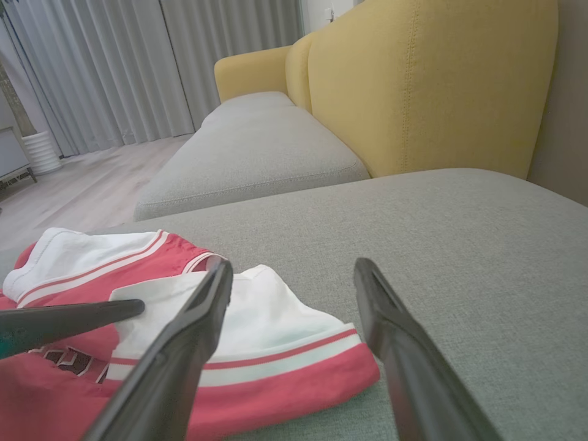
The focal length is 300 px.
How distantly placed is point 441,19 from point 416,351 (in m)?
0.617

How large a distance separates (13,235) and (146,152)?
5.631 feet

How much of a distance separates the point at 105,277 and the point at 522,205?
1.489ft

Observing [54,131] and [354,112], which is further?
[54,131]

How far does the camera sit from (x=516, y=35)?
53.1 cm

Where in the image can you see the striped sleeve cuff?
(277, 362)

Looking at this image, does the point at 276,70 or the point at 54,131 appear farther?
the point at 54,131

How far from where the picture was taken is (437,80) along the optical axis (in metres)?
0.554

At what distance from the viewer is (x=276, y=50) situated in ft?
8.956

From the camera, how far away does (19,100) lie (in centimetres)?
291.7

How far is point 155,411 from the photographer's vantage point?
57mm

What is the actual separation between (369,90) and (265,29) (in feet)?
10.864

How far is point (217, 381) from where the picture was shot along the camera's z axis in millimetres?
173

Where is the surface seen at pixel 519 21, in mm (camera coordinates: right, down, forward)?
(381, -338, 523)

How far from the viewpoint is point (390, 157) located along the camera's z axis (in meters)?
0.656

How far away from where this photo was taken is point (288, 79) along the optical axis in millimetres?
2436

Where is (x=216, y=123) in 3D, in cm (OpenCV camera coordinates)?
(-36.2, -45.1, 143.9)

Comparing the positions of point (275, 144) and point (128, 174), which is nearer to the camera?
point (275, 144)
